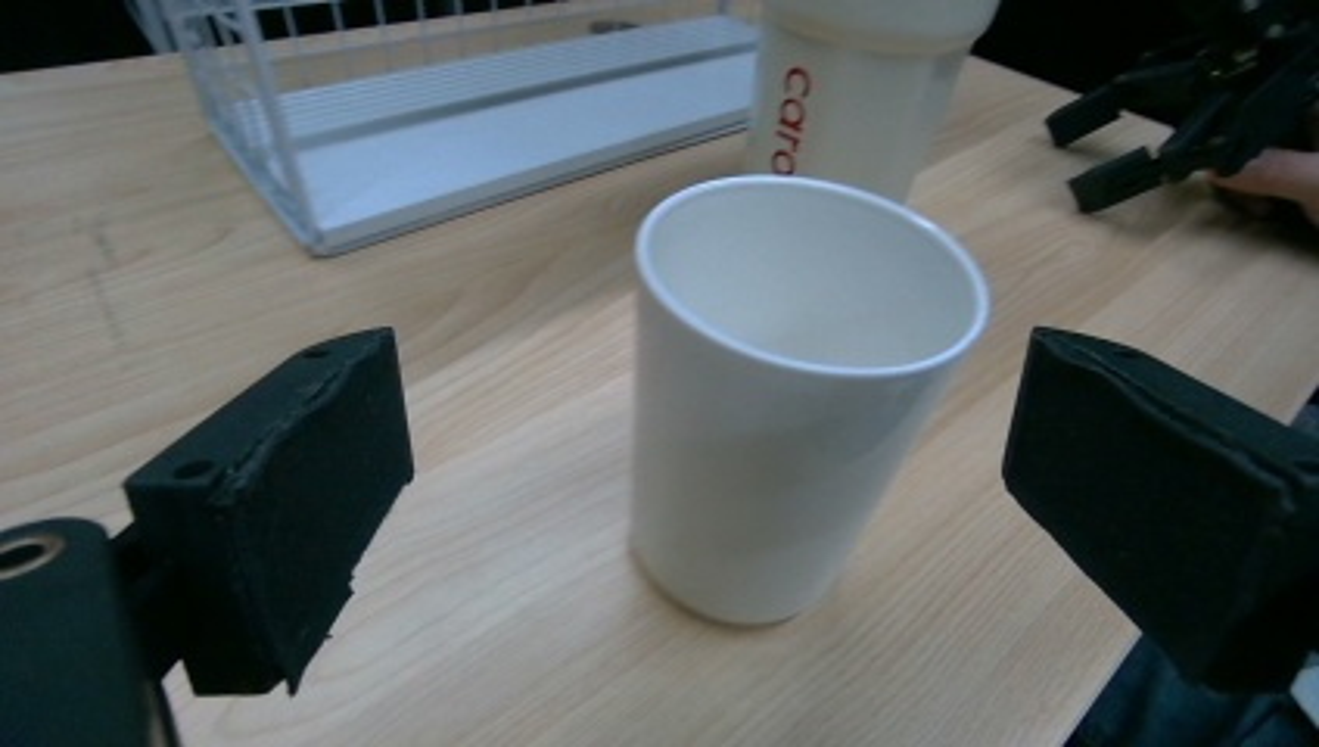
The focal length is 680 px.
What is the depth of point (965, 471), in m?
0.24
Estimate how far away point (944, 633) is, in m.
0.19
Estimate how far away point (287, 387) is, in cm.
7.7
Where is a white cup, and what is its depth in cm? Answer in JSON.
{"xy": [797, 399], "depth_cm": 12.4}
